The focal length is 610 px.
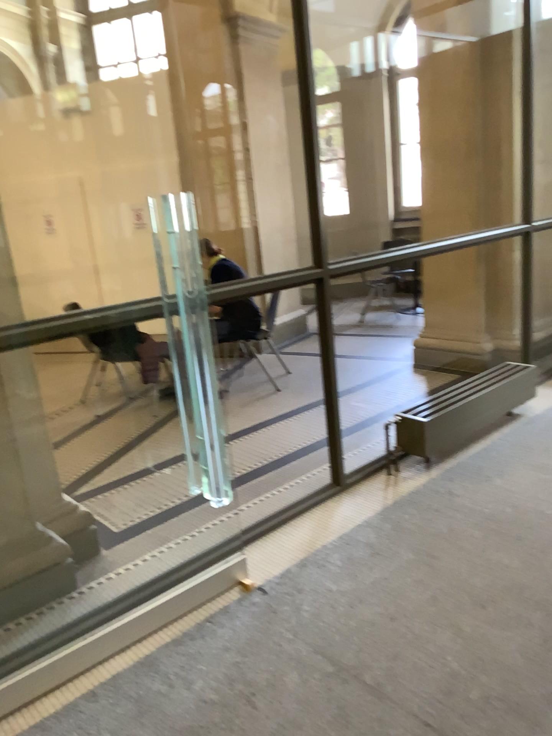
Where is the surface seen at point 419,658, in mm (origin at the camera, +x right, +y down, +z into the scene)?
(461, 946, 1970)

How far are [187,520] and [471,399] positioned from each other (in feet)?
5.64

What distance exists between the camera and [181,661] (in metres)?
2.07

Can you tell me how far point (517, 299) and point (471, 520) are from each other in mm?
2096

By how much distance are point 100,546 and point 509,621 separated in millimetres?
1798

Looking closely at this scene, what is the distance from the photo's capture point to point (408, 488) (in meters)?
3.10

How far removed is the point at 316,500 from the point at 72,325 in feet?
5.04

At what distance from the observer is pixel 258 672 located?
78.0 inches

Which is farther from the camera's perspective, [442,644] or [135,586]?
[135,586]

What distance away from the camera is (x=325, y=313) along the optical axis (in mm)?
2854

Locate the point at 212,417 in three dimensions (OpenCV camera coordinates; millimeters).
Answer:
(-239, 190, 2266)

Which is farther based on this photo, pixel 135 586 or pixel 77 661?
pixel 135 586

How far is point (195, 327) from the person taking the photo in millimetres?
2164

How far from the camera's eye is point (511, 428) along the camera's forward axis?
3740 mm

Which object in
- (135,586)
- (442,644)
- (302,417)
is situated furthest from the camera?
(302,417)

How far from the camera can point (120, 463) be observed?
3824 mm

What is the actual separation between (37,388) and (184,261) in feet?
3.44

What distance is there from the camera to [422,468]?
328cm

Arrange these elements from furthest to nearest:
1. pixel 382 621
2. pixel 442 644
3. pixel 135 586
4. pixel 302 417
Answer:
pixel 302 417
pixel 135 586
pixel 382 621
pixel 442 644

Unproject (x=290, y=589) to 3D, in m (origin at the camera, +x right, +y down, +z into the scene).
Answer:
(0.05, 0.88, 2.39)

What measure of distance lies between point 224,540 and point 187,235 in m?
1.41

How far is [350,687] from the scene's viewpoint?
1886 mm

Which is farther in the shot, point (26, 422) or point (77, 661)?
point (26, 422)
